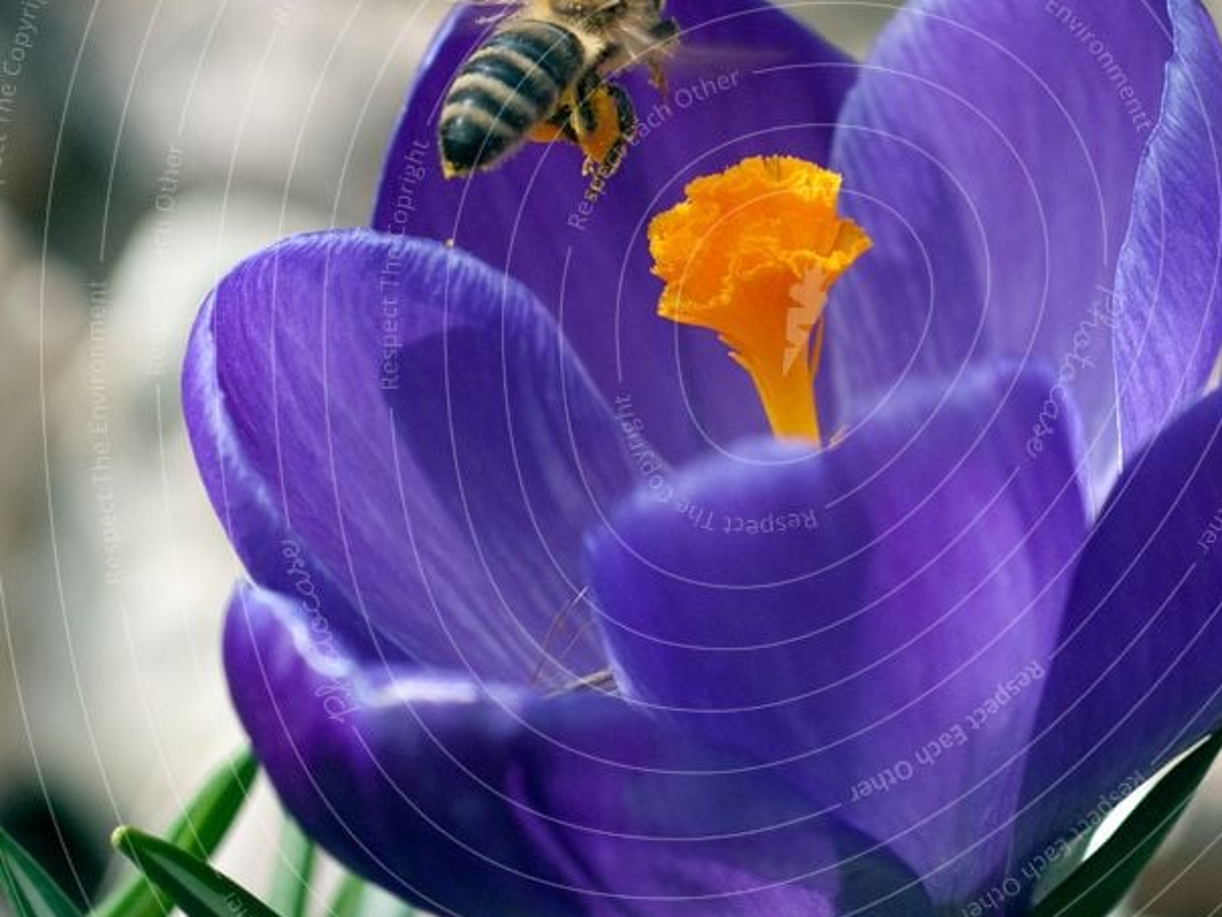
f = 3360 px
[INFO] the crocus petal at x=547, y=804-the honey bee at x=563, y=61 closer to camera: the crocus petal
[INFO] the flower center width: 9 mm
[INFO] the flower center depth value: 146 mm
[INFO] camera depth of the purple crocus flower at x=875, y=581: 129 mm
